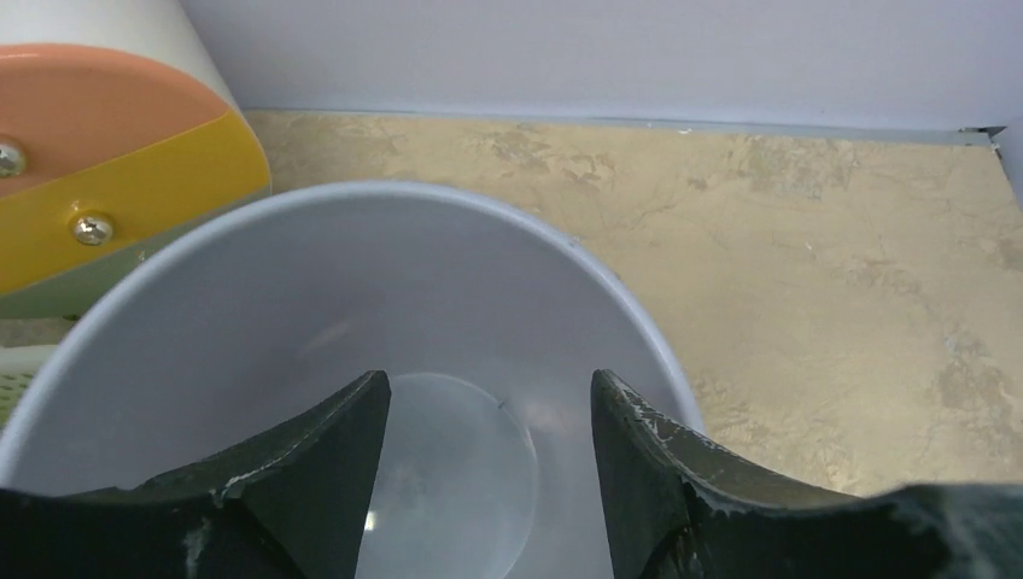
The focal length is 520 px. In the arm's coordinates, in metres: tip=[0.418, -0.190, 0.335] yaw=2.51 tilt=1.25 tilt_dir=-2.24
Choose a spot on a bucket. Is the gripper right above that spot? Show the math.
Bucket: pixel (403, 278)
Where the gripper would land: (465, 471)
Offset right in the picture ~ -0.041 m
Offset up in the picture ~ 0.079 m
Picture right, in the arm's axes = (cos(yaw), sin(yaw)) = (cos(2.51), sin(2.51)) = (-0.807, 0.590)
Picture up, in the arm's axes = (-sin(yaw), cos(yaw)) = (-0.590, -0.807)
Move = offset right * picture right + offset up * picture up = -0.041 * (-0.807, 0.590) + 0.079 * (-0.590, -0.807) = (-0.014, -0.088) m
Goal = tip + move = (0.418, -0.190) + (-0.014, -0.088) = (0.404, -0.278) m
Length of the move = sqrt((-0.014)**2 + (-0.088)**2) = 0.089 m
Lined up (within 0.02 m)? 0.089 >= 0.02, so no
